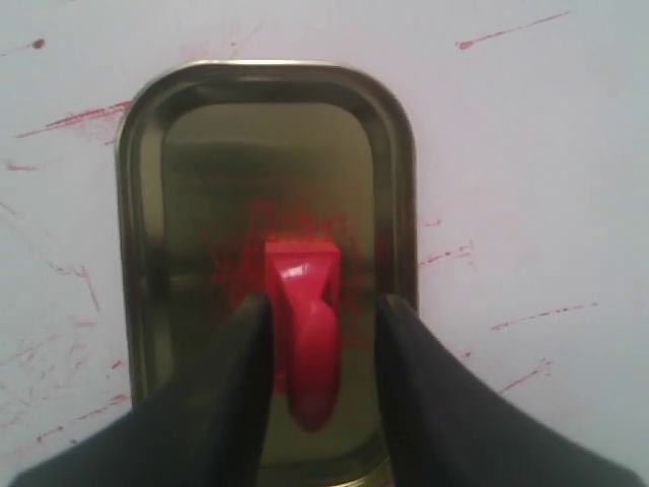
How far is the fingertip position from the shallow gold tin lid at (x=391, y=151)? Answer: About 0.071 metres.
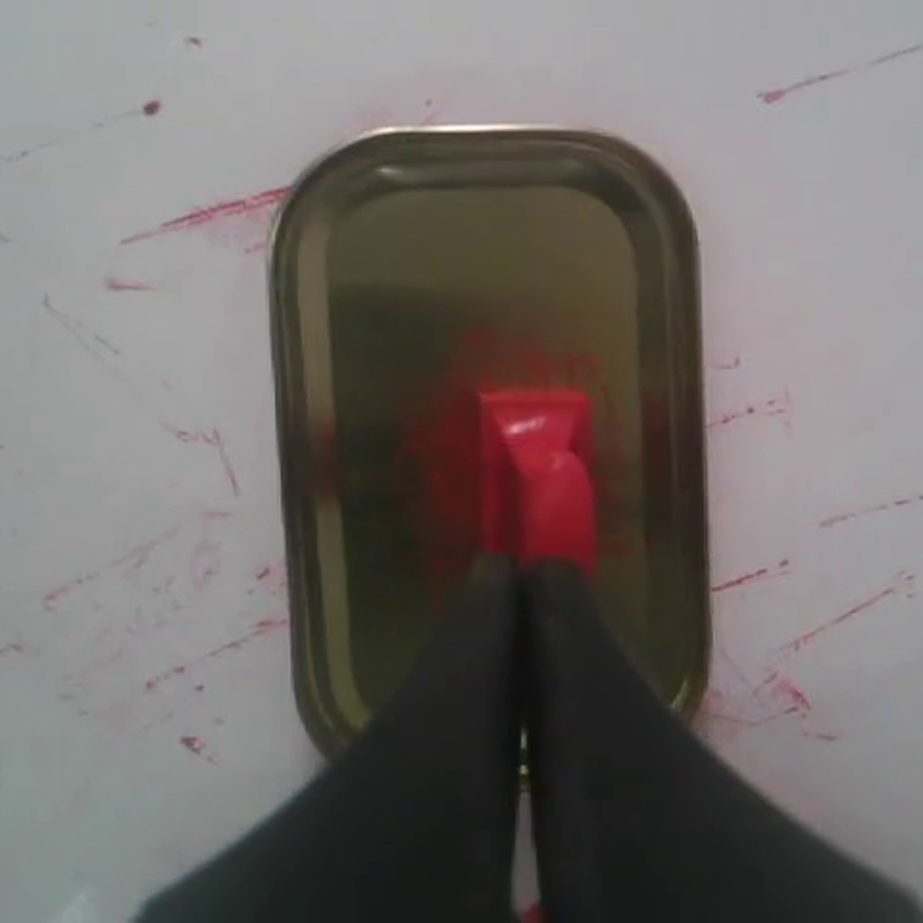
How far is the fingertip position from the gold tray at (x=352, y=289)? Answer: About 0.105 metres.
